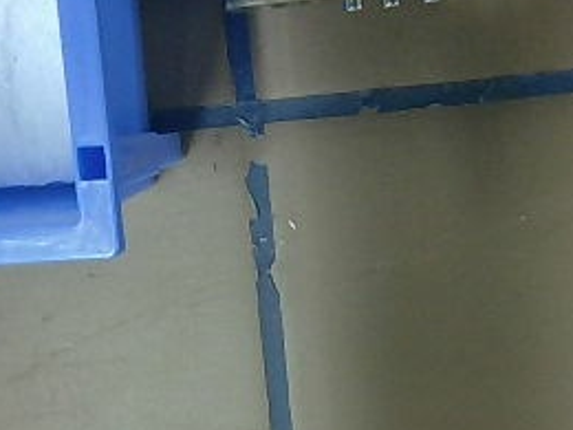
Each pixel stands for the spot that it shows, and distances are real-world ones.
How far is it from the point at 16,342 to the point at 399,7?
0.226m

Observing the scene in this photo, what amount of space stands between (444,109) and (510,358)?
115mm

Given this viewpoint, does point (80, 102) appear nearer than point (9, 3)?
Yes

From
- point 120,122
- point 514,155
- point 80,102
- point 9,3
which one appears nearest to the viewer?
point 80,102

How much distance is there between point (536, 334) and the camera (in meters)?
0.453

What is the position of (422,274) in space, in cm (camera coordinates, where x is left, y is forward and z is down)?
(-6.0, 45.3, 2.7)

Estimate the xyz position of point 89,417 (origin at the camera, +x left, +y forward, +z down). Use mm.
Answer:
(90, 466, 93)

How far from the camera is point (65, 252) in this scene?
0.316 metres

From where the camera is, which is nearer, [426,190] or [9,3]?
[9,3]

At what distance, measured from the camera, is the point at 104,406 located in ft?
1.526

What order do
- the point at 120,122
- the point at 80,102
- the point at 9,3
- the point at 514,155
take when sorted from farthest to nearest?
the point at 514,155 > the point at 9,3 > the point at 120,122 > the point at 80,102

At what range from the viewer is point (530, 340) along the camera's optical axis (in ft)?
1.488

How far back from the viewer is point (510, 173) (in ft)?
1.465

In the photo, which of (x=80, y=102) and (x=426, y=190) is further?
(x=426, y=190)

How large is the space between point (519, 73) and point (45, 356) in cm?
24.5

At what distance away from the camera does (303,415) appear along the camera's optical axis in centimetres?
46.1

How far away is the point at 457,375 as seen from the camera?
17.98 inches

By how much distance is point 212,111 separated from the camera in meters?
0.449

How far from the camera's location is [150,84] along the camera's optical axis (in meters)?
0.449

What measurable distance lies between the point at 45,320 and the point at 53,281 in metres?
0.019

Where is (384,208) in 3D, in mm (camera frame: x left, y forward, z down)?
(-43, 450, -3)

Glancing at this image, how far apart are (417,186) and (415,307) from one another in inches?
2.14

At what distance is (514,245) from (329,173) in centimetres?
8.8
